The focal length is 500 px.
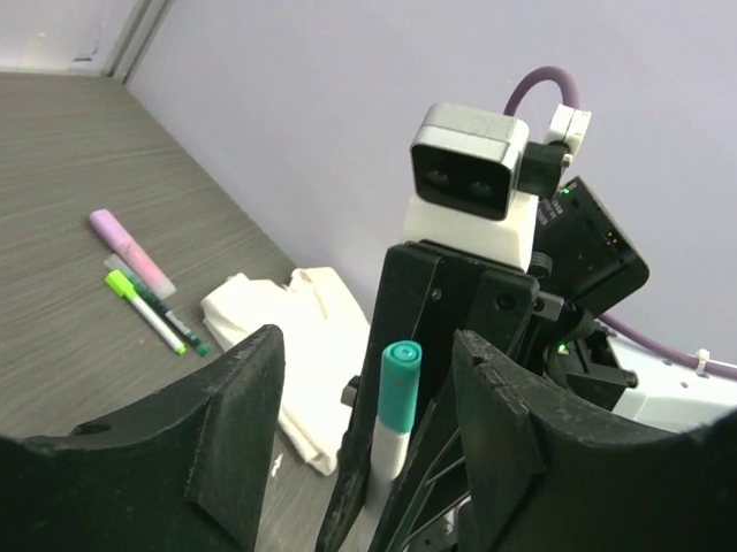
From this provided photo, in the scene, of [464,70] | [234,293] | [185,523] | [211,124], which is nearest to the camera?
[185,523]

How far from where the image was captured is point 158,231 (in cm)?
59.2

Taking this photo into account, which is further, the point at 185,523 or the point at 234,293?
the point at 234,293

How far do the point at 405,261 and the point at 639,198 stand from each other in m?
0.500

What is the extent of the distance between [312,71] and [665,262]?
513 mm

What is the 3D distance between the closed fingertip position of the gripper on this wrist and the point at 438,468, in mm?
70

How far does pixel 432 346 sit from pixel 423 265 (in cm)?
3.6

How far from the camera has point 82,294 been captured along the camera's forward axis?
470 mm

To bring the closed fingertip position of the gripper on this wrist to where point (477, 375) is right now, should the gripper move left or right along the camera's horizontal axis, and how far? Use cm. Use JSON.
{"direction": "right", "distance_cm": 2.5}

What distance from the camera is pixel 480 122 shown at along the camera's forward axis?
7.47 inches

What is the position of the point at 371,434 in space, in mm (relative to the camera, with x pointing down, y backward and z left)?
(60, -188, -1)

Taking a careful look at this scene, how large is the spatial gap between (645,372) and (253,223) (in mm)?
563

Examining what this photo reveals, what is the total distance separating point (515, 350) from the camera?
199 millimetres

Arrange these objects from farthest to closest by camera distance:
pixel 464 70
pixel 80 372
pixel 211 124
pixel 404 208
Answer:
pixel 211 124
pixel 404 208
pixel 464 70
pixel 80 372

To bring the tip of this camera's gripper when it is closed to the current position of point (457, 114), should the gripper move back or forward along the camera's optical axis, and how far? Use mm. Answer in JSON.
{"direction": "forward", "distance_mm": 44}

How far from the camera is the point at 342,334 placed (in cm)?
66.0

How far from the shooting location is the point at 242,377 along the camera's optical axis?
0.104 m

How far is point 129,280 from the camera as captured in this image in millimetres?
506

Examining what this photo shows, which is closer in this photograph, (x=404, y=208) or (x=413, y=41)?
(x=413, y=41)

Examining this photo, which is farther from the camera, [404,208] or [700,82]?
[404,208]

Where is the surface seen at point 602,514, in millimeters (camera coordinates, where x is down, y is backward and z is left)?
(27, -55, -26)

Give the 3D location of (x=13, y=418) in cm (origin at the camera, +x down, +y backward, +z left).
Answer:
(10.5, -36.6, 26.2)

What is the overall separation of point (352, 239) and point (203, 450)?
65.5 centimetres

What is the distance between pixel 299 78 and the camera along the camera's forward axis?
679 mm

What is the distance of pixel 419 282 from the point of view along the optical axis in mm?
202

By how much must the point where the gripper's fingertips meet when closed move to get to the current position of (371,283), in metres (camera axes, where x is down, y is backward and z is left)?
(-0.008, -0.595, -0.005)

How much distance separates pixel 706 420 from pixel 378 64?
531mm
